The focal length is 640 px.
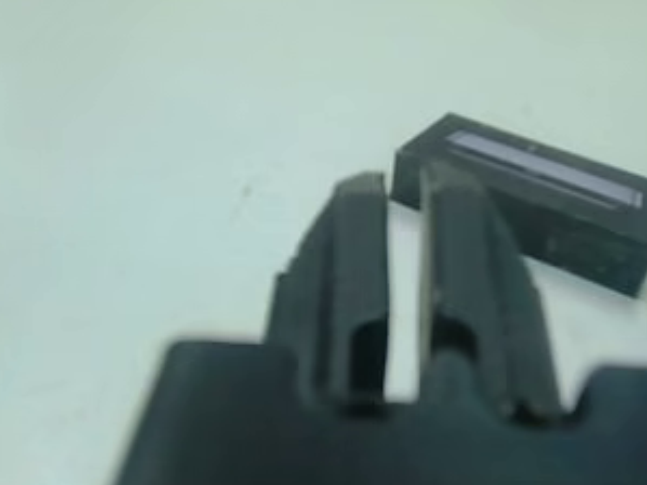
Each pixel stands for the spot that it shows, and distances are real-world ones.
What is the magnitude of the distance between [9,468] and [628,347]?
0.644ft

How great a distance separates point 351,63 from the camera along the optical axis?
0.423 metres

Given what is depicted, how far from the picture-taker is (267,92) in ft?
1.260

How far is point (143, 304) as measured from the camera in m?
0.237

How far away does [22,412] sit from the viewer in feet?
0.657

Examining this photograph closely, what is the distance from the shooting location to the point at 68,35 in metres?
0.434

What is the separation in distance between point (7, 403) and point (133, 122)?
180 mm

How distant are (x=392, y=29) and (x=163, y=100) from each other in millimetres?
202

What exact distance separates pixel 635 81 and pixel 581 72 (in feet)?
0.128

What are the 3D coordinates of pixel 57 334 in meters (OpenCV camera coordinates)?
(-0.088, 0.031, 0.225)

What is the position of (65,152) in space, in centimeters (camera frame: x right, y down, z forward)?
(-12.0, -4.3, 31.8)

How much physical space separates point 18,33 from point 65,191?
0.196 meters

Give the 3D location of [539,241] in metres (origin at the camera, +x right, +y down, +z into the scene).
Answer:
(0.087, 0.000, 0.248)

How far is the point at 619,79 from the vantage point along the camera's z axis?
16.88 inches

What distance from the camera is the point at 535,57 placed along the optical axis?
452 mm

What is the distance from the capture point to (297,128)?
0.347m

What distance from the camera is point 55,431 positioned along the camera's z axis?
0.195 m
